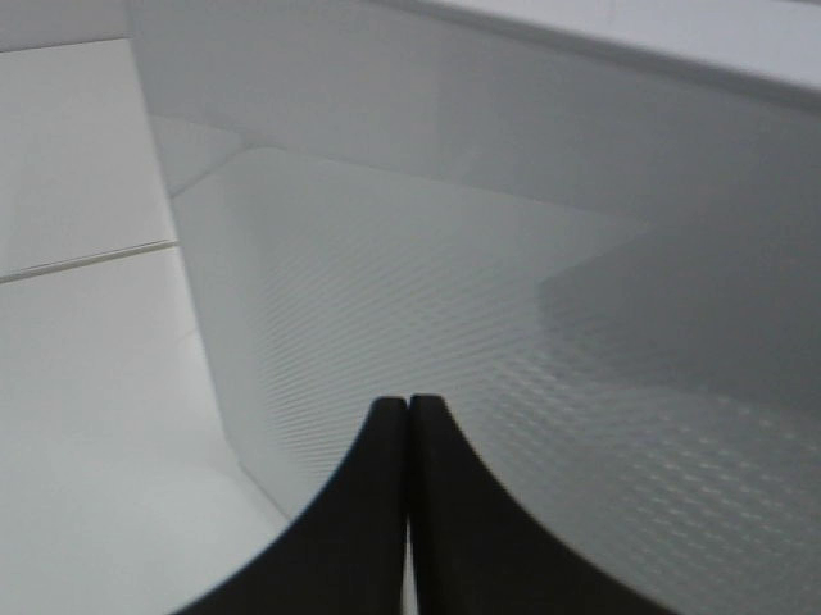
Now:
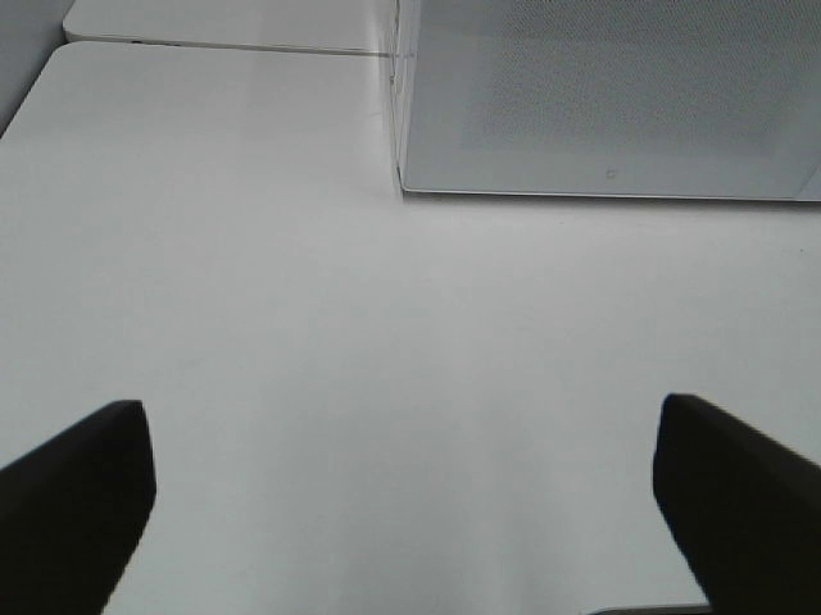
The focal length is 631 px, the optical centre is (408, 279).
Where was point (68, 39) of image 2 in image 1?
out of view
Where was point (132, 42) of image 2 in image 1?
out of view
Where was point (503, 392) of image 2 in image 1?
out of view
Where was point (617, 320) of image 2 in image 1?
out of view
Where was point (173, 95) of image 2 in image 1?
out of view
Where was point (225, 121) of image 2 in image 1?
out of view
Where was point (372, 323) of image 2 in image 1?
out of view
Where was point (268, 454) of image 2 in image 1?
out of view
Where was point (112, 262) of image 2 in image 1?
out of view
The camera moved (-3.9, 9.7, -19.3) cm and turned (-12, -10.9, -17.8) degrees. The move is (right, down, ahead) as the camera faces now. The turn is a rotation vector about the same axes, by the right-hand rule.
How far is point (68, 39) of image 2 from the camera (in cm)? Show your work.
In image 1: out of view, so can't triangulate
Estimated depth ~ 72.6 cm
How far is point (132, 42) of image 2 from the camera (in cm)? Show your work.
In image 1: out of view, so can't triangulate
Estimated depth ~ 71.0 cm
